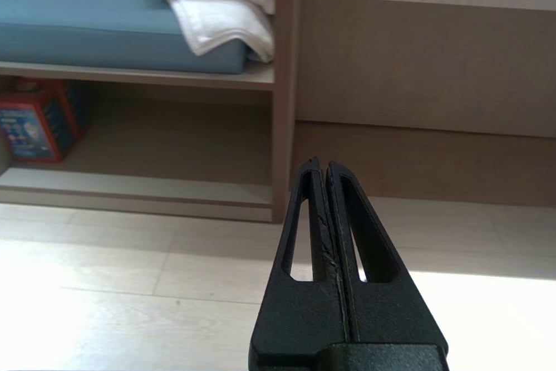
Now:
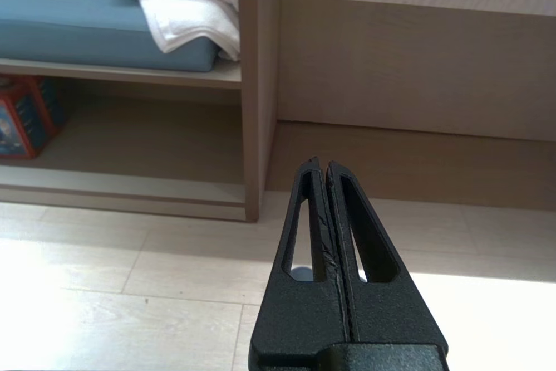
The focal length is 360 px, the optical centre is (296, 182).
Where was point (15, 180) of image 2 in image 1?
[43, 183]
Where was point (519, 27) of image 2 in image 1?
[542, 24]
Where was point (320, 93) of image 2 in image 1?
[340, 94]
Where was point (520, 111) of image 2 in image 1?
[541, 109]
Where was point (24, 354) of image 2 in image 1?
[62, 355]
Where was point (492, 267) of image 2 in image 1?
[520, 266]
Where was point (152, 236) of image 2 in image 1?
[179, 238]
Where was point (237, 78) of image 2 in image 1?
[269, 79]
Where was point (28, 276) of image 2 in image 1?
[60, 278]
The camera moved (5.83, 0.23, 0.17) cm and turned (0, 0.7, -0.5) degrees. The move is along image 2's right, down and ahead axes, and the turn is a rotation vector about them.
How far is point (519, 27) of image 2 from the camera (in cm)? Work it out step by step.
In image 1: (542, 24)
Lens distortion: small
Without the rotation = (542, 24) rotated by (0, -0.7, 0.5) degrees = (537, 27)
Shift in x = 537 - 519 = 18 px
Pixels from centre = 537 - 296 = 241 px
Depth = (focal length * move right - pixels from centre * move ahead) / shift = (360 * 5.83 - 241 * 0.17) / 18 = (2098.8 - 40.97) / 18 = 2057.83 / 18 = 114.3 cm
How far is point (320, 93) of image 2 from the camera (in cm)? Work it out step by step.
In image 1: (340, 94)
Lens distortion: small
Without the rotation = (340, 94) rotated by (0, -0.7, 0.5) degrees = (336, 94)
Shift in x = 336 - 320 = 16 px
Pixels from centre = 336 - 296 = 40 px
Depth = (focal length * move right - pixels from centre * move ahead) / shift = (360 * 5.83 - 40 * 0.17) / 16 = (2098.8 - 6.8) / 16 = 2092 / 16 = 130.8 cm
